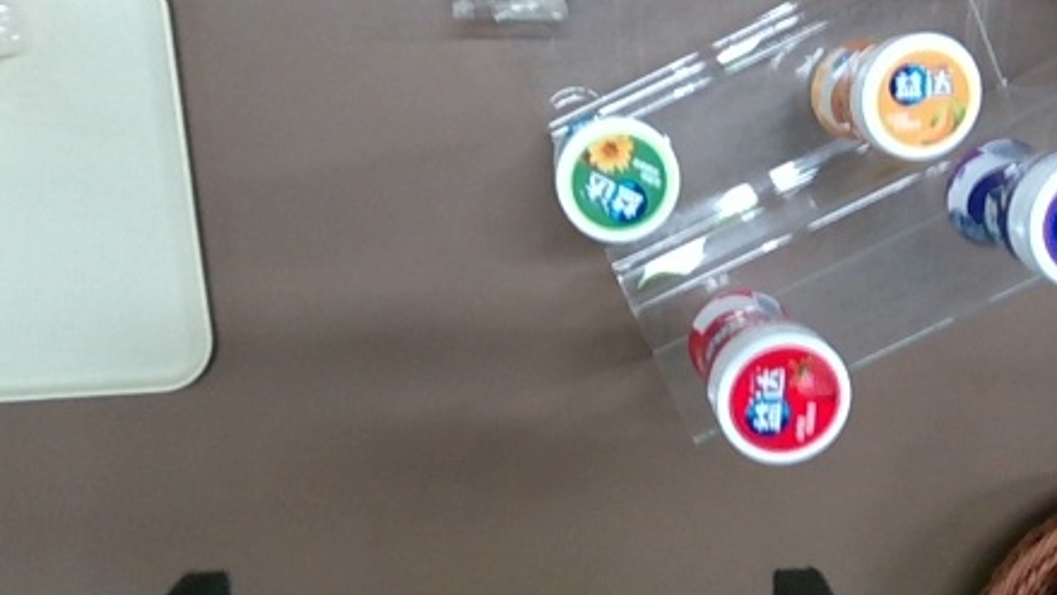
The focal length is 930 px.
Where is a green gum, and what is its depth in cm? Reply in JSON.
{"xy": [617, 177], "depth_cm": 41.2}
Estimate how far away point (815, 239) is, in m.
0.59
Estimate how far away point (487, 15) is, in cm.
52.3
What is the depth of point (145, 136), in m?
0.56
